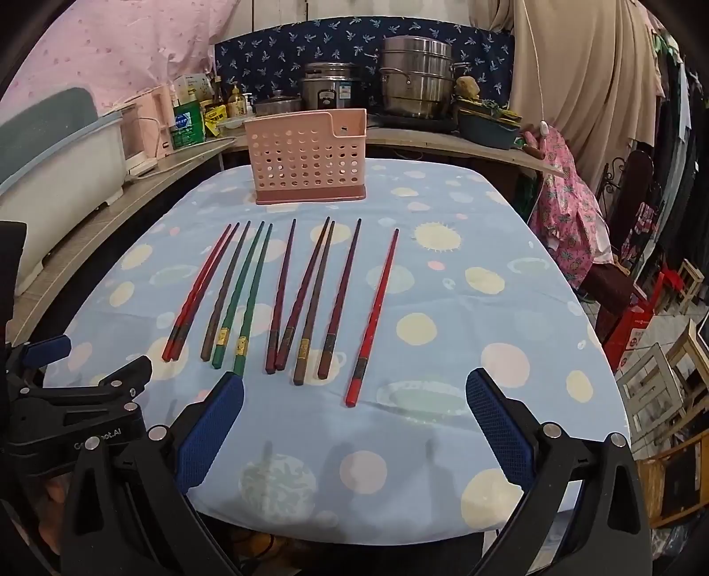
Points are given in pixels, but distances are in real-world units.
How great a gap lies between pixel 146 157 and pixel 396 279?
76.9 cm

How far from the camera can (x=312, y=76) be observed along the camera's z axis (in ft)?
2.544

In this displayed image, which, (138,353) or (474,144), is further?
(474,144)

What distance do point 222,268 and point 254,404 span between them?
0.184 meters

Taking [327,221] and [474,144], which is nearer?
[327,221]

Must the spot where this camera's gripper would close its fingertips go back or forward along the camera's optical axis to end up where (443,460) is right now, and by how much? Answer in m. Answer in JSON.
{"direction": "forward", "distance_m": 0.021}

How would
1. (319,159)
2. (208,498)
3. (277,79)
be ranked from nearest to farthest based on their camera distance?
(208,498) < (319,159) < (277,79)

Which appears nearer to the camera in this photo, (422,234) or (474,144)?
(422,234)

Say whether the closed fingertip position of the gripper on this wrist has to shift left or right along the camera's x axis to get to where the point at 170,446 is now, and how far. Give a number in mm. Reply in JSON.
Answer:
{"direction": "left", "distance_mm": 56}

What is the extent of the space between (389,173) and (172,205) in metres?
0.489

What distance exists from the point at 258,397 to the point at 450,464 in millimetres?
144

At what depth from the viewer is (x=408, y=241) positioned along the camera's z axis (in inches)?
12.97

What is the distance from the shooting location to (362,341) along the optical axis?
0.734 feet

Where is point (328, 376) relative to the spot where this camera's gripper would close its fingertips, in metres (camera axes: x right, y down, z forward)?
(-0.022, 0.022, 0.071)

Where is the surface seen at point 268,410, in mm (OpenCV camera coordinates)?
(-63, 81, 179)

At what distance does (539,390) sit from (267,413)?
0.214m

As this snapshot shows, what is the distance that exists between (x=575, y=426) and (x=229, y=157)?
40.38 inches

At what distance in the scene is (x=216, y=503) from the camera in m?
0.124

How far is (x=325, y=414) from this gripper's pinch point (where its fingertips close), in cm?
7.0

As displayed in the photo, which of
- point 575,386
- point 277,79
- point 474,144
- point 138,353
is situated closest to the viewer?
point 575,386

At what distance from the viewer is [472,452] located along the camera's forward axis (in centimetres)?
15.2

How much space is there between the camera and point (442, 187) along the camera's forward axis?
472 millimetres

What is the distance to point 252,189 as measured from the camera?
47.8 centimetres

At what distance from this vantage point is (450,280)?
0.908 feet

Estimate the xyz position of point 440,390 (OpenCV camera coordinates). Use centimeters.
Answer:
(6.2, 6.8, 18.9)

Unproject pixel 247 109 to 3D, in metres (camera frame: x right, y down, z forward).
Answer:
(-0.495, -0.862, 0.966)

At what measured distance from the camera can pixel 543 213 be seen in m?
0.796
